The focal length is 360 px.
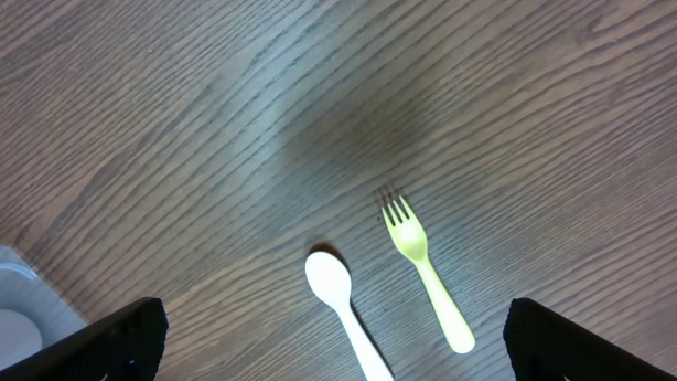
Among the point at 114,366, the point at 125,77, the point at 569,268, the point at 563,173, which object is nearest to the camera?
the point at 114,366

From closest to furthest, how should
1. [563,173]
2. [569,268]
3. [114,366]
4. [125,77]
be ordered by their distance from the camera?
[114,366]
[125,77]
[563,173]
[569,268]

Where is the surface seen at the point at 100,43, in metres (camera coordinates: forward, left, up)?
(0.243, 0.166, 0.103)

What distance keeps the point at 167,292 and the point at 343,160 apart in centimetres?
18.7

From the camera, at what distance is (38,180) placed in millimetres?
269

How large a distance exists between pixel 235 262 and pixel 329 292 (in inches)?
3.17

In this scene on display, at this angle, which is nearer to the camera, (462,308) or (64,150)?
(64,150)

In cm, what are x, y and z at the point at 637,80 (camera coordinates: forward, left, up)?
(25.8, -21.4, 7.9)

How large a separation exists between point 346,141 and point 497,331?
8.43 inches

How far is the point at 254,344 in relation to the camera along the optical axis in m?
0.315

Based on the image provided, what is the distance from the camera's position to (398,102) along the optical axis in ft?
0.849

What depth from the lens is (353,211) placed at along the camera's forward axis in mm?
282

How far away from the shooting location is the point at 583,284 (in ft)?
1.000

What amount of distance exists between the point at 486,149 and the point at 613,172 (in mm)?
102

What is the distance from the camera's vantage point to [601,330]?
1.045ft

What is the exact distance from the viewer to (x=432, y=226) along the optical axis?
28.7cm

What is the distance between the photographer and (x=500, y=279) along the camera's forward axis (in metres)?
0.302

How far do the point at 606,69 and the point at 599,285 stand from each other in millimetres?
176

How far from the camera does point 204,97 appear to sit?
10.03 inches

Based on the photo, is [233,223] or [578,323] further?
[578,323]

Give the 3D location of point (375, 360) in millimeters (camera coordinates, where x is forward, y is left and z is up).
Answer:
(317, -32, -150)

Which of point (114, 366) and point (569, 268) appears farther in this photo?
point (569, 268)

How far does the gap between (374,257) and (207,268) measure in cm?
13.8
